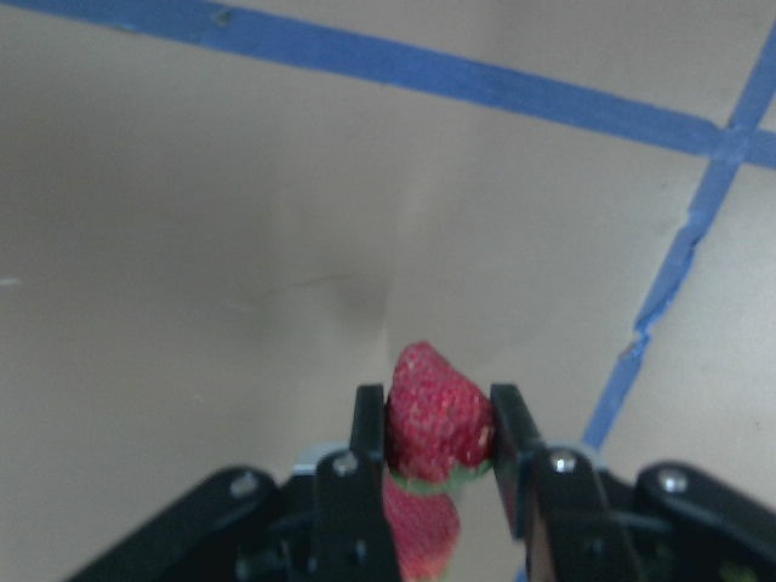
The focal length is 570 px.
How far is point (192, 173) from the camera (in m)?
0.142
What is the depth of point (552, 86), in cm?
14.4
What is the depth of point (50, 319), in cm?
15.5
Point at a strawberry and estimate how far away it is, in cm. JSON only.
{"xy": [440, 415], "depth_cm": 13.8}
